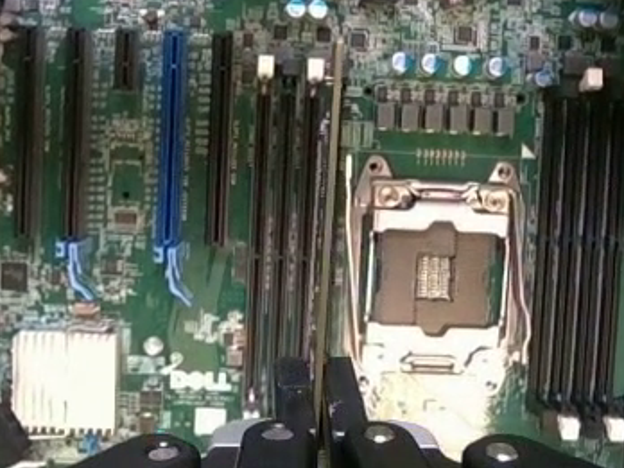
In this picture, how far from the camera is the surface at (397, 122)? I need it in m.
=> 0.305 m
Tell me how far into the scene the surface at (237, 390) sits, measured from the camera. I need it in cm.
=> 31.4 cm
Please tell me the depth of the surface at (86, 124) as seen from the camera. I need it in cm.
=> 29.0 cm
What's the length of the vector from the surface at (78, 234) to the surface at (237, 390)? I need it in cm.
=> 9.7 cm
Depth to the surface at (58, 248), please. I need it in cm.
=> 28.7 cm
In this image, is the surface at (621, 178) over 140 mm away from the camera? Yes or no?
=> yes
